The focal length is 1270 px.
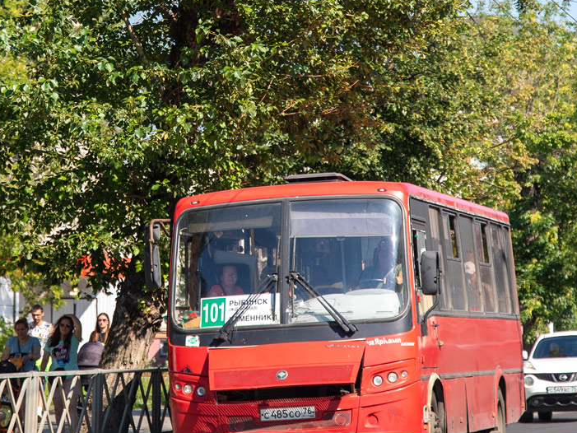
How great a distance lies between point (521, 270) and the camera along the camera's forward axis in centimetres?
3786

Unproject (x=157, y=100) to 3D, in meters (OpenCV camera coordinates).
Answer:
(-1.72, -1.52, 16.73)

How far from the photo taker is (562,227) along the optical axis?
3779 cm

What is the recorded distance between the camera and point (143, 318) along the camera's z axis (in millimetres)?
18626

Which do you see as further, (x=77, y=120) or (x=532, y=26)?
(x=532, y=26)

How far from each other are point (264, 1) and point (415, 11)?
366 centimetres

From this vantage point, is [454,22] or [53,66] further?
[454,22]

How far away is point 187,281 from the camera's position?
1453cm

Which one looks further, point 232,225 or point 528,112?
point 528,112

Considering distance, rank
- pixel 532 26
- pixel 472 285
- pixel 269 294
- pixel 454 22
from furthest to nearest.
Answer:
pixel 532 26
pixel 454 22
pixel 472 285
pixel 269 294

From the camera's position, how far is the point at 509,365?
18.5 m

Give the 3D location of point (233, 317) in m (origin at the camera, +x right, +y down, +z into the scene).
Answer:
(-0.60, 1.10, 13.90)

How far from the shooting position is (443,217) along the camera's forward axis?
15862 mm

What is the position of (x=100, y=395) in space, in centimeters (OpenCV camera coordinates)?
(-243, 232, 1651)

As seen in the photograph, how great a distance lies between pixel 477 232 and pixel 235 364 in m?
5.01

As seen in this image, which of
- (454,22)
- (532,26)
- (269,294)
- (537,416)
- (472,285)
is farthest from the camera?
(532,26)

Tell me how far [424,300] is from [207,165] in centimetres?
408

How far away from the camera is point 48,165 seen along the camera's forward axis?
17.2 m

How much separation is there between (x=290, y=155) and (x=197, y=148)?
13.6 feet

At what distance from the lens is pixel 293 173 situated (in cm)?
2301

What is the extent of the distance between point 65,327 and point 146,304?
1.36 m

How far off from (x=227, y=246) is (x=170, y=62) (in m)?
5.09

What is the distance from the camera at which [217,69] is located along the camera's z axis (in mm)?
16264
